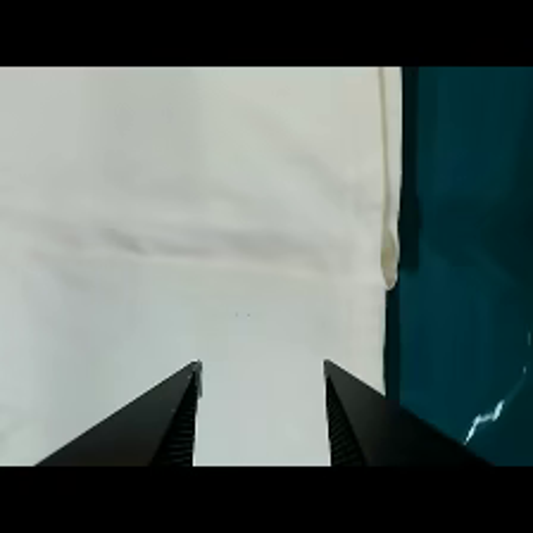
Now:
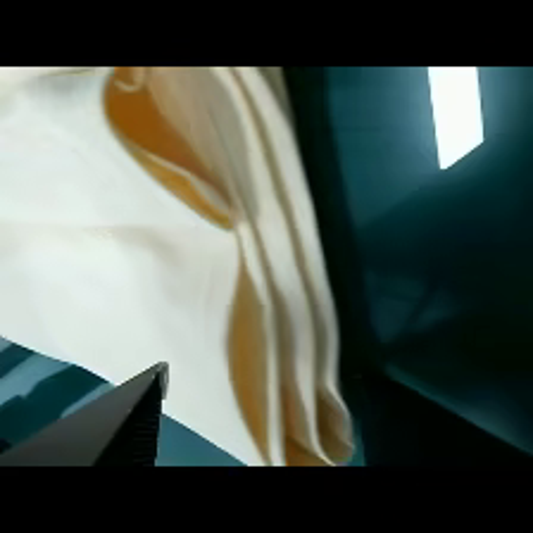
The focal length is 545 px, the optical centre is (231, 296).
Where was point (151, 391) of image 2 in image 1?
on the gripper
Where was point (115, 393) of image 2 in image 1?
on the gripper
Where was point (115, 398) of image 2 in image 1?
on the gripper
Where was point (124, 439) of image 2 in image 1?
on the gripper
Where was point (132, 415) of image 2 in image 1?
on the gripper
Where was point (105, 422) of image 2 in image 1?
on the gripper
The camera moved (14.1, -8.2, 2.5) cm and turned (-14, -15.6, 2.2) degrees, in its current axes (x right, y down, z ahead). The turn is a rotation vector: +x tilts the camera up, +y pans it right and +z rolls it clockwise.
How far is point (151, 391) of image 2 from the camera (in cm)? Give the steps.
Match in image 1: it moves with the camera, so can't triangulate
Depth ≈ 14.7 cm
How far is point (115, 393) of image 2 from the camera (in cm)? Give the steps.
Match in image 1: it moves with the camera, so can't triangulate
Depth ≈ 13.9 cm
